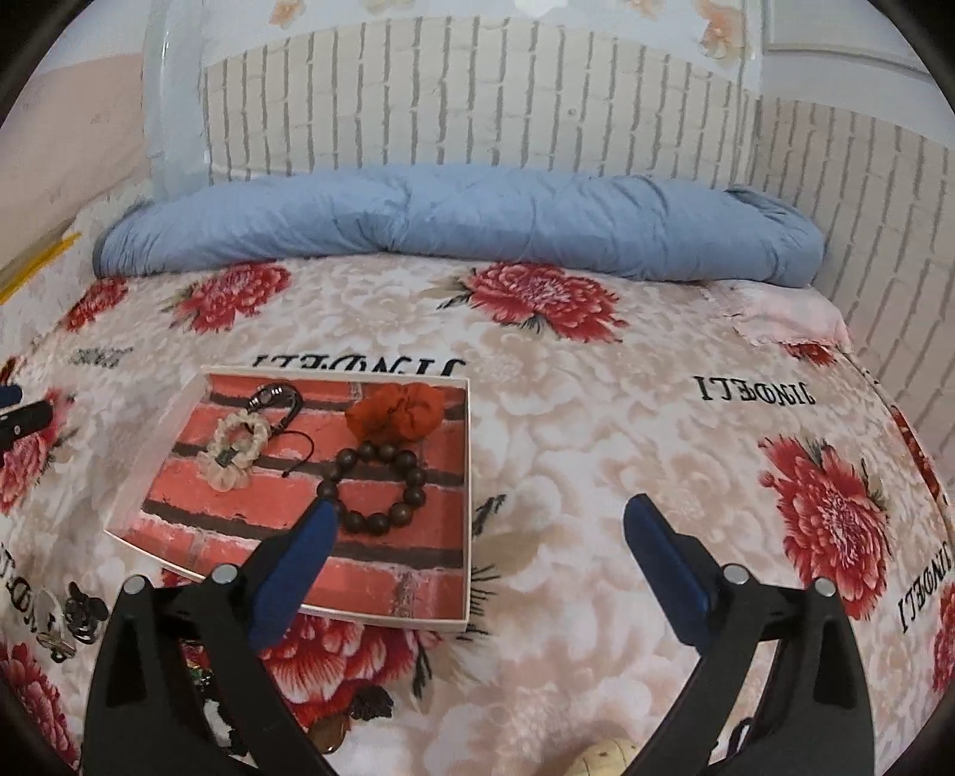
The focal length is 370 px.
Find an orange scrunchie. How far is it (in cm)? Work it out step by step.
Location: (397, 412)
Edge pixels: (344, 415), (444, 413)
Span in pixels = √((444 - 344)² + (415 - 413)²) = 100 px
Physical span ≈ 9.1 cm
Depth = focal length × physical span / span in pixels = 370 × 9.1 / 100 = 33.7 cm
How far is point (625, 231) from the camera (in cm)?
63.4
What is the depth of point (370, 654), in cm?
20.1
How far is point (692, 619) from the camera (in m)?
0.06
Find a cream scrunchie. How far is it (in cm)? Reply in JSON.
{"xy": [236, 451], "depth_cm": 28.8}
